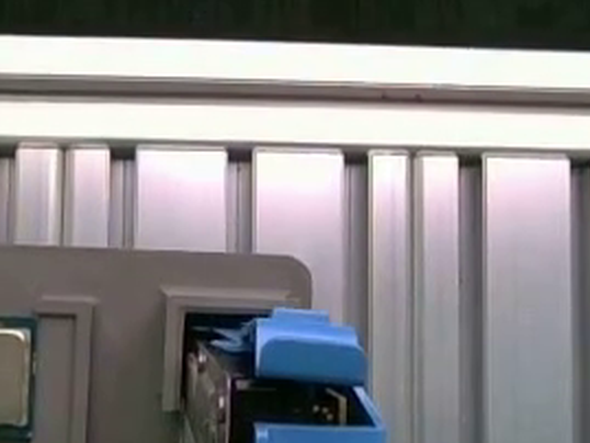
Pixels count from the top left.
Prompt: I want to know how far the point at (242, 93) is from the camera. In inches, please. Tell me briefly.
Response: In this image, the depth of the point at (242, 93) is roughly 11.8 inches.

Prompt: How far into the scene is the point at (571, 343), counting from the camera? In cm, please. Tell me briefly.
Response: Relative to the camera, the point at (571, 343) sits at a depth of 30.5 centimeters.

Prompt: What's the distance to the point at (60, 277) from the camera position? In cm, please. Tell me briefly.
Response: The point at (60, 277) lies at roughly 27.2 centimeters from the camera.

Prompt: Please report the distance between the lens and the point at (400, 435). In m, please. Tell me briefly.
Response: The range from the camera to the point at (400, 435) is 0.293 meters.

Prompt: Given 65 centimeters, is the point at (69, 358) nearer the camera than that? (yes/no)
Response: yes

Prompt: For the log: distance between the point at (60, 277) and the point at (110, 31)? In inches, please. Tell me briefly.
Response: The distance of the point at (60, 277) from the point at (110, 31) is about 35.7 inches.

